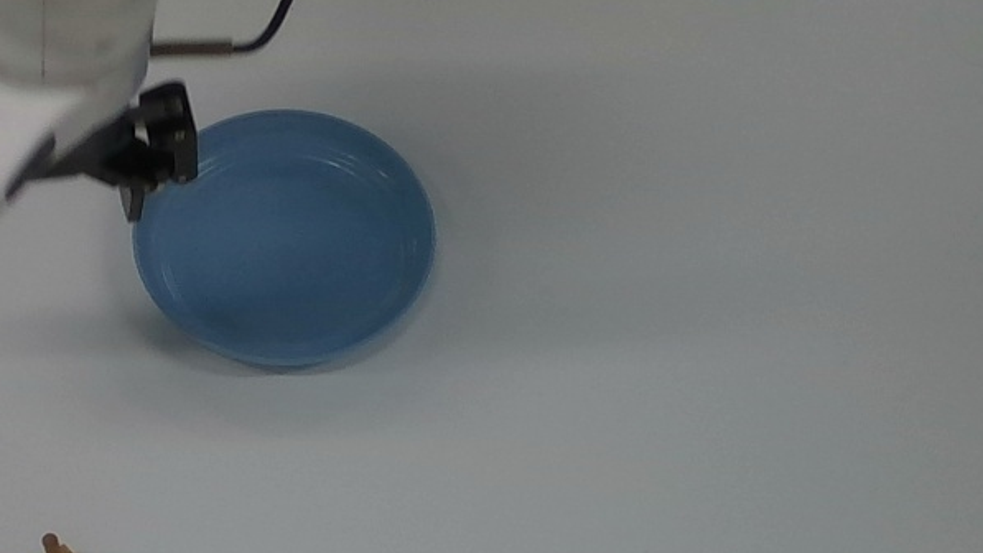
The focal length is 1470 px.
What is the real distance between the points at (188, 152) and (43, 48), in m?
0.179
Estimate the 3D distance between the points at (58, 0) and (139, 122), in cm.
18.4
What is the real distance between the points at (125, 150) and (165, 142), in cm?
3.0
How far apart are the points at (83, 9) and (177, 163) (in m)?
0.212
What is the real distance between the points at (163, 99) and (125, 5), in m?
0.156
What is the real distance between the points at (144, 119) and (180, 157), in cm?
3.4
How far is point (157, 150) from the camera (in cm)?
75.4
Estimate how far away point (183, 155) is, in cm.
73.4
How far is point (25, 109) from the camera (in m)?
0.579
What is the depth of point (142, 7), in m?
0.571
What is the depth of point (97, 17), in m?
0.544
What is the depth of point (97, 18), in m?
0.544
